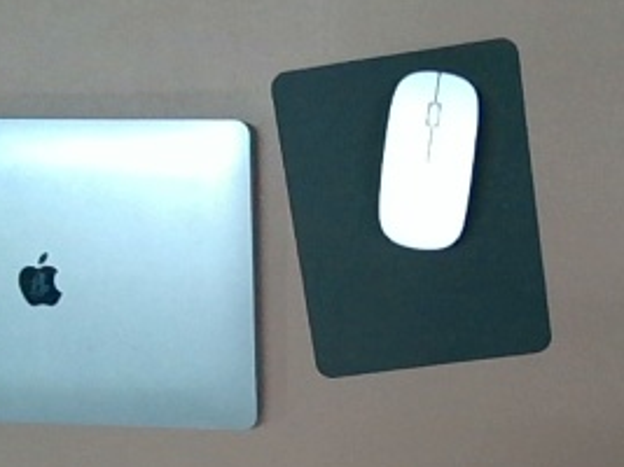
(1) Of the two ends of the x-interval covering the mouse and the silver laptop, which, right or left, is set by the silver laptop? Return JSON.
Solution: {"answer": "left"}
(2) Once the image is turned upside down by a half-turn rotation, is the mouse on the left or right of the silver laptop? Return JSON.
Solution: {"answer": "left"}
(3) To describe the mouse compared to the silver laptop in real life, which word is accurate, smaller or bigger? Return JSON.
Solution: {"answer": "smaller"}
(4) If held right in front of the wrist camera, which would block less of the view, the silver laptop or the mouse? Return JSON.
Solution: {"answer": "the mouse"}
